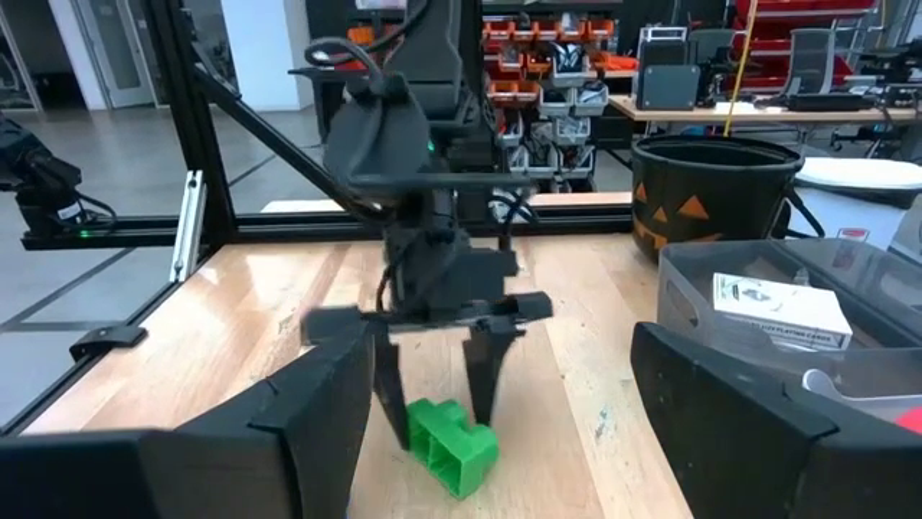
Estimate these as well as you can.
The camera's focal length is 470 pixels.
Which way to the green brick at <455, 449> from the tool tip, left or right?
left
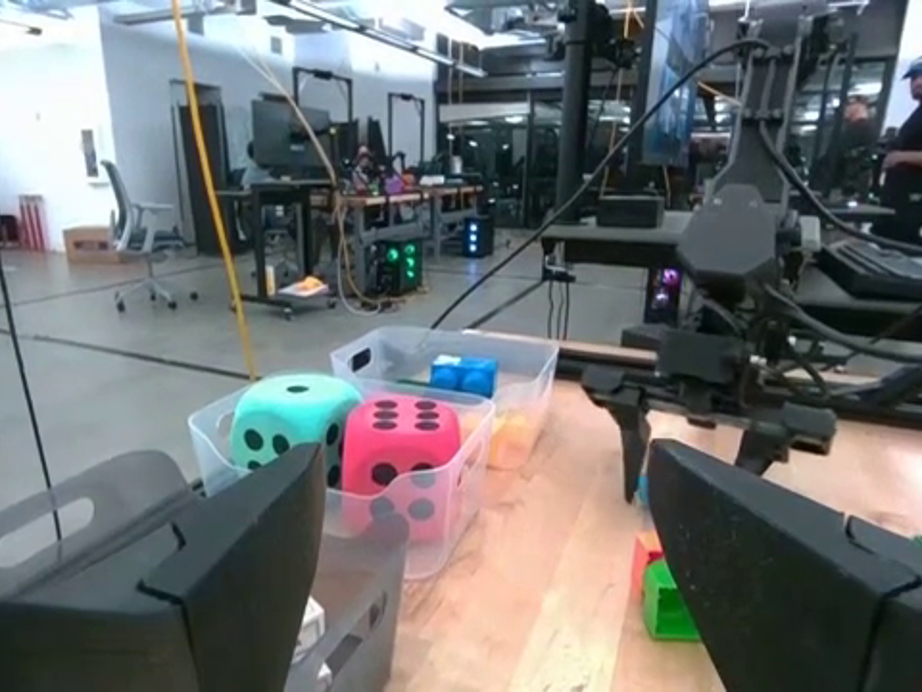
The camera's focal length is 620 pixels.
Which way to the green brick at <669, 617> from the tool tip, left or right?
right
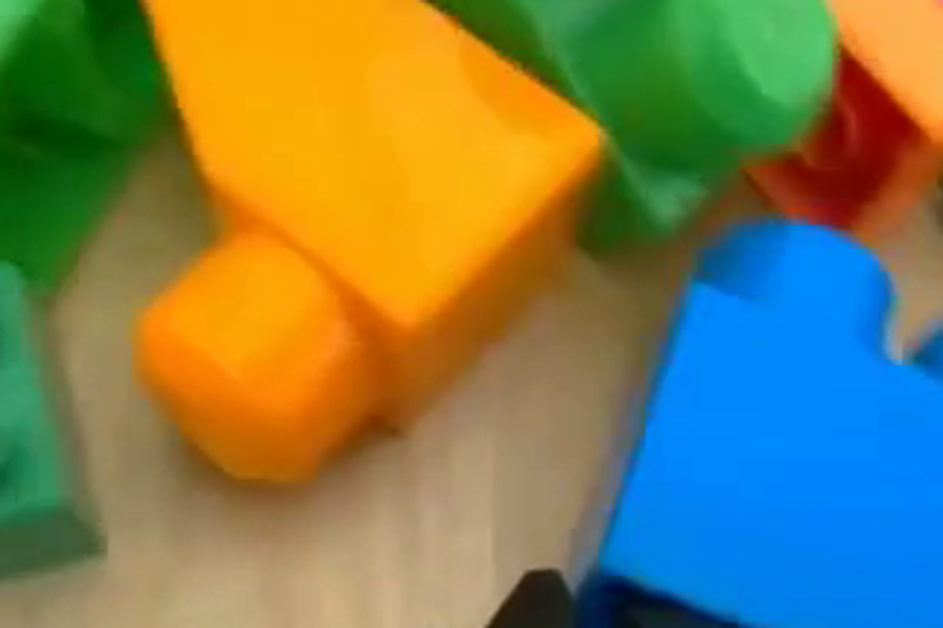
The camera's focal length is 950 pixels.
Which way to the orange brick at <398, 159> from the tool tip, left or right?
left
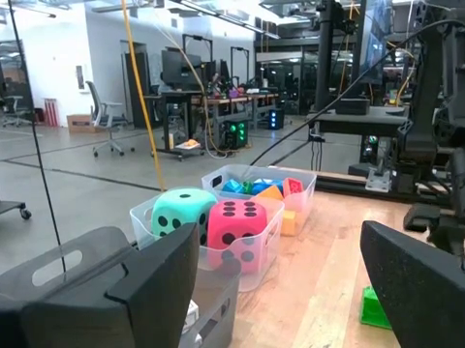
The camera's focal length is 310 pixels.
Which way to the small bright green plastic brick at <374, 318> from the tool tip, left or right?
right
